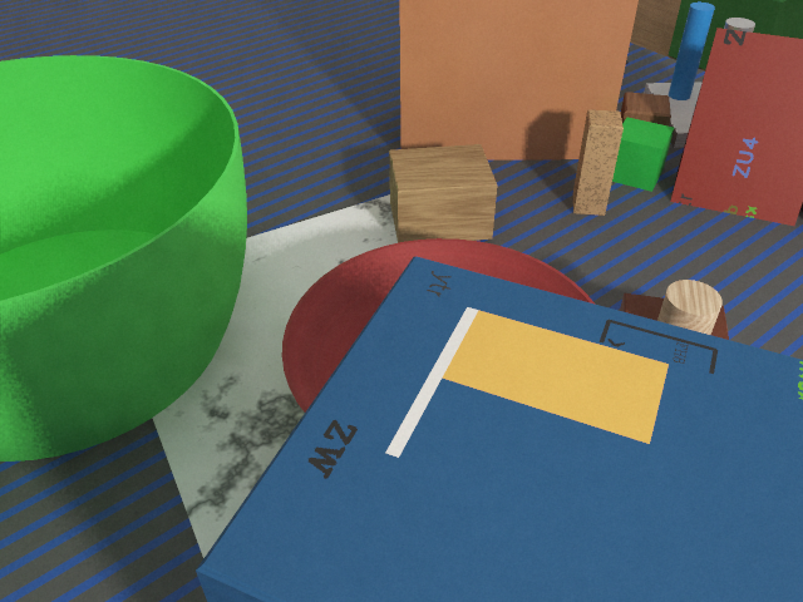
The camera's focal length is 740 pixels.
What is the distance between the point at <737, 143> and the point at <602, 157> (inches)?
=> 4 in.
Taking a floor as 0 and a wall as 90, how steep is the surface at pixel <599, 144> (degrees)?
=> 90°.
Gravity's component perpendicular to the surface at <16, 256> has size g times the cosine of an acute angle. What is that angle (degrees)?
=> 0°.
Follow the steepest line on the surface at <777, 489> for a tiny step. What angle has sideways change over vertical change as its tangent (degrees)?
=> 90°.
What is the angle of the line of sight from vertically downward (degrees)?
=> 48°.
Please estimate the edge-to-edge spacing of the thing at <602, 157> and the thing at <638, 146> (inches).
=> 1 in.
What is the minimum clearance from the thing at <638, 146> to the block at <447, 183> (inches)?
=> 4 in.
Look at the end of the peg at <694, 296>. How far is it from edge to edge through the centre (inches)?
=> 1 in.
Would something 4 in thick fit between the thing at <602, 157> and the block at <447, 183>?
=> Nope.
